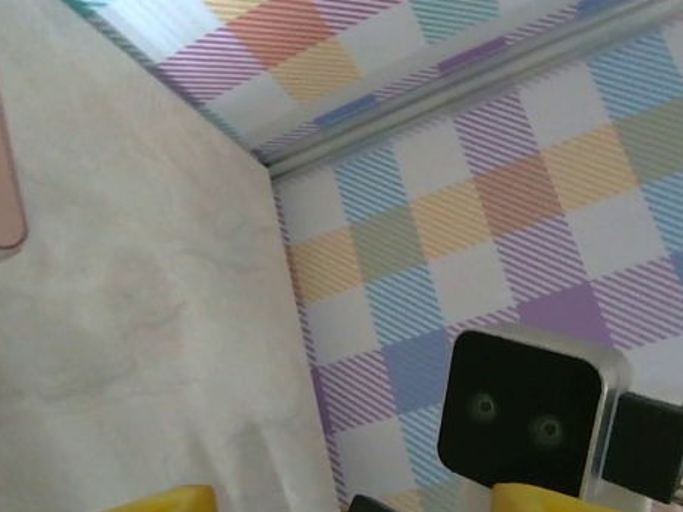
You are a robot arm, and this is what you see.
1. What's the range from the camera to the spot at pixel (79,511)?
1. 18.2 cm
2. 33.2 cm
2
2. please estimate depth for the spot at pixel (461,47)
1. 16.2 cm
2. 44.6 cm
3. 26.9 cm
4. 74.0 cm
4
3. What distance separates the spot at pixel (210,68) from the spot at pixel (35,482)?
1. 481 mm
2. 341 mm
1
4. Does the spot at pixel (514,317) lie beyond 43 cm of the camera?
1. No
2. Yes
2
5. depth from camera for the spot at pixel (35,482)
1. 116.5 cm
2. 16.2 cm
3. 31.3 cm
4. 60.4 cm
3
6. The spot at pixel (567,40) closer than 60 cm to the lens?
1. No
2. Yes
1
